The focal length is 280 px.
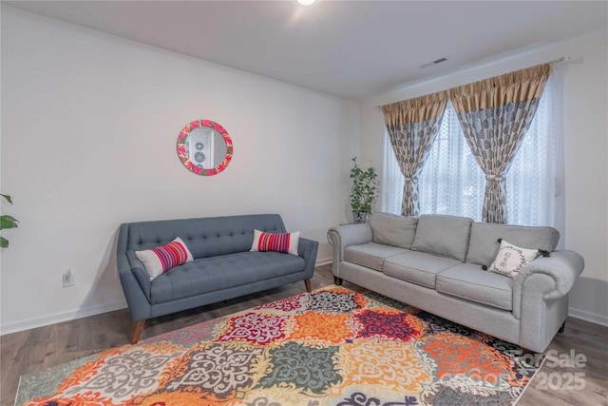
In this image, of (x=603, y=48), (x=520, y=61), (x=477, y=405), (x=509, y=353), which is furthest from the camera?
(x=520, y=61)

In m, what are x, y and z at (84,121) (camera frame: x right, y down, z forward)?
(-2.05, -0.76, 2.65)

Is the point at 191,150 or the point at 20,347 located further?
the point at 191,150

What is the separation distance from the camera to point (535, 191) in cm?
293

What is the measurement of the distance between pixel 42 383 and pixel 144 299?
704 millimetres

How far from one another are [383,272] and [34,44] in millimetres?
3800

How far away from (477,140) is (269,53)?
253cm

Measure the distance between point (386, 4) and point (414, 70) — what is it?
4.85ft

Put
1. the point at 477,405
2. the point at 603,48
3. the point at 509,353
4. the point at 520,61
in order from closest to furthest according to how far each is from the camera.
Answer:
the point at 477,405
the point at 509,353
the point at 603,48
the point at 520,61

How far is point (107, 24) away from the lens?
256 centimetres

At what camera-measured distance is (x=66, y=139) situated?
2.58 meters

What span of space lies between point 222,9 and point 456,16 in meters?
1.92

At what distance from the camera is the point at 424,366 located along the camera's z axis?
1964 mm

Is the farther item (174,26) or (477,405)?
(174,26)

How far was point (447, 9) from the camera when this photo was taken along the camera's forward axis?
225 cm

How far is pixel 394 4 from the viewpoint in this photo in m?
2.20

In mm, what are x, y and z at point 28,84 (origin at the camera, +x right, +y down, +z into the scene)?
(-2338, -1006, 2412)

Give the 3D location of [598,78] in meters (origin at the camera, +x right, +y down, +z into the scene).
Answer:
(2.67, -1.13, 2.57)

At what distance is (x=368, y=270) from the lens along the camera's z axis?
10.3 feet

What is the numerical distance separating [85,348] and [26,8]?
9.16 ft

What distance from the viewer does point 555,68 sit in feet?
9.18

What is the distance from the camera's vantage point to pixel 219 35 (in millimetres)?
2717

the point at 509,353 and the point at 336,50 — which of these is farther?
the point at 336,50
